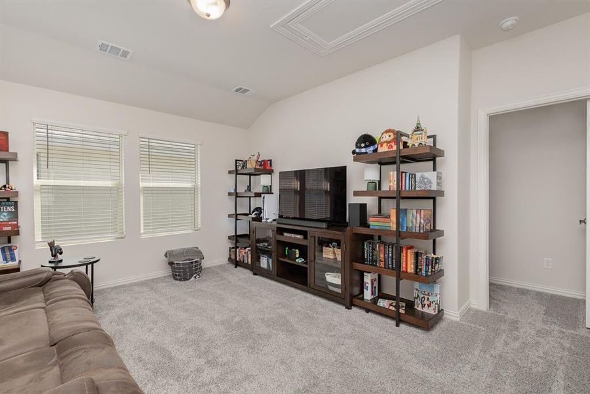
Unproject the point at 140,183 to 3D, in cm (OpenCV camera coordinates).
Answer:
(-214, -19, 390)

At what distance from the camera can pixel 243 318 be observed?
2.67 m

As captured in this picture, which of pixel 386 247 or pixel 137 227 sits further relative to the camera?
pixel 137 227

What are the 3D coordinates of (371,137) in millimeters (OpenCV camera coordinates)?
(777, -603, 2859)

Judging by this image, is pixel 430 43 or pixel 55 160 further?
pixel 55 160

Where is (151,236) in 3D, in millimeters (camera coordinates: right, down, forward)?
(-2038, 564, 4000)

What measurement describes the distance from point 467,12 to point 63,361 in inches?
133

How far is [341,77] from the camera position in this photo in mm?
3521

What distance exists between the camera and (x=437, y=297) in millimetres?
2557

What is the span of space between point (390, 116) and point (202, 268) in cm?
340

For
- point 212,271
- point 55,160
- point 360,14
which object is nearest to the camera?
point 360,14

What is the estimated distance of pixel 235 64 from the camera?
318 centimetres

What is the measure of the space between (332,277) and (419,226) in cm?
110

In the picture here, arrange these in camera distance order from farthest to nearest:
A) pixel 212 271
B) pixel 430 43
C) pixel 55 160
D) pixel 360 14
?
1. pixel 212 271
2. pixel 55 160
3. pixel 430 43
4. pixel 360 14

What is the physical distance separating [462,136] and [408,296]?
1.71 meters

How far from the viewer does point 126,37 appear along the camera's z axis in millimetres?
2582

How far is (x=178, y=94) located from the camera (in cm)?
380

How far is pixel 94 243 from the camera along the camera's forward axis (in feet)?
11.5

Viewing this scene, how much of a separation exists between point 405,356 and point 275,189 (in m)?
2.97

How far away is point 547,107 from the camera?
328cm

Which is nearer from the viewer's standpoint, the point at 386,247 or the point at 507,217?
the point at 386,247

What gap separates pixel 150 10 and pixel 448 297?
3577mm

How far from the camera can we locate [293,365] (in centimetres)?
195
